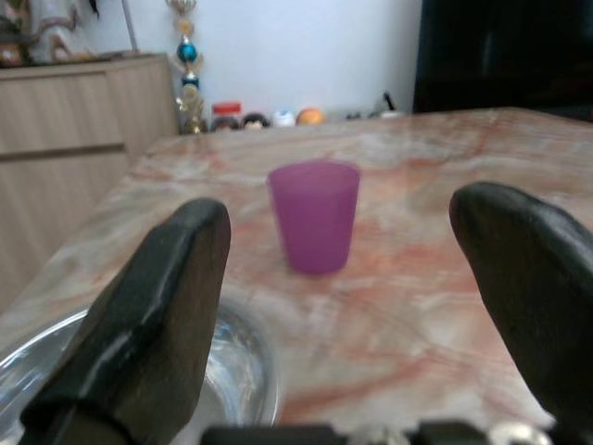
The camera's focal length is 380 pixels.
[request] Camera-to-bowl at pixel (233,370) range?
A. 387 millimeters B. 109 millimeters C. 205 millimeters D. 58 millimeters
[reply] C
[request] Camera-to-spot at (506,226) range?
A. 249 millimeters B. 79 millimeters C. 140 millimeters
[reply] B
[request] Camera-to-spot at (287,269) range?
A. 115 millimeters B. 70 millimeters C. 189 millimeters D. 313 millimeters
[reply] D
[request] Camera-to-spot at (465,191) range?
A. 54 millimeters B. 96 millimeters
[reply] B
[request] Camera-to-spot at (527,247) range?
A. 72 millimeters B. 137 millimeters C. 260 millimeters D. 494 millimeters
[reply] A
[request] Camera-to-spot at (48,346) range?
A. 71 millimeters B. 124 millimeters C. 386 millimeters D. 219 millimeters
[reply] D
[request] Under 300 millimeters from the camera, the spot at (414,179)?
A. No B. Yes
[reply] A
